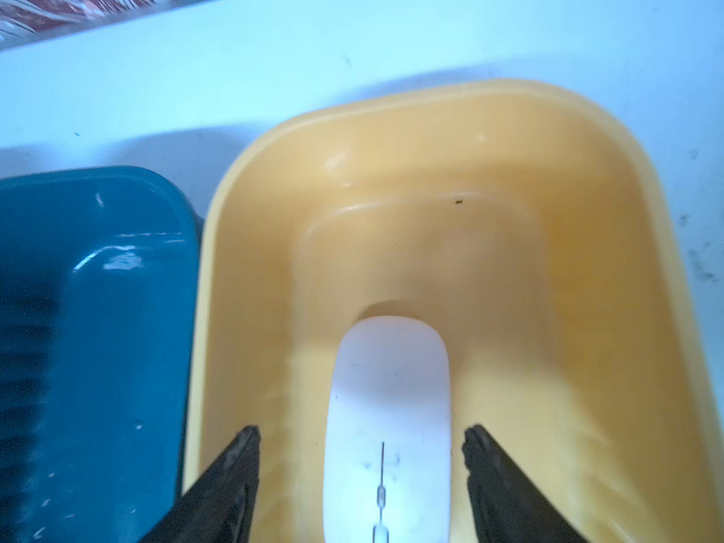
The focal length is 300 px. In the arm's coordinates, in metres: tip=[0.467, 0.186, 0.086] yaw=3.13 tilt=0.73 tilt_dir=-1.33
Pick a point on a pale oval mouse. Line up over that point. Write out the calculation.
Pale oval mouse: at (389, 399)
Where the gripper would land: (384, 415)
Error right in the image ≈ 0.002 m
Error up in the image ≈ 0.006 m
Image right, in the arm's axes = (cos(yaw), sin(yaw)) = (cos(3.13), sin(3.13)) = (-1.000, 0.012)
Image up, in the arm's axes = (-sin(yaw), cos(yaw)) = (-0.012, -1.000)
Move = error right * image right + error up * image up = 0.002 * (-1.000, 0.012) + 0.006 * (-0.012, -1.000) = (-0.002, -0.006) m
Goal = tip + move = (0.467, 0.186) + (-0.002, -0.006) = (0.465, 0.180) m
Distance to move = sqrt((-0.002)^2 + (-0.006)^2) = 0.006 m
Already lined up (within 0.02 m)? 0.006 < 0.02, so yes
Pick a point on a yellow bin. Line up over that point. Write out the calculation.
Yellow bin: at (448, 117)
Where the gripper would land: (384, 415)
Error right in the image ≈ 0.032 m
Error up in the image ≈ 0.113 m
Image right, in the arm's axes = (cos(yaw), sin(yaw)) = (cos(3.13), sin(3.13)) = (-1.000, 0.012)
Image up, in the arm's axes = (-sin(yaw), cos(yaw)) = (-0.012, -1.000)
Move = error right * image right + error up * image up = 0.032 * (-1.000, 0.012) + 0.113 * (-0.012, -1.000) = (-0.033, -0.113) m
Goal = tip + move = (0.467, 0.186) + (-0.033, -0.113) = (0.434, 0.073) m
Distance to move = sqrt((-0.033)^2 + (-0.113)^2) = 0.118 m
Already lined up (within 0.02 m)? 0.118 >= 0.02, so no
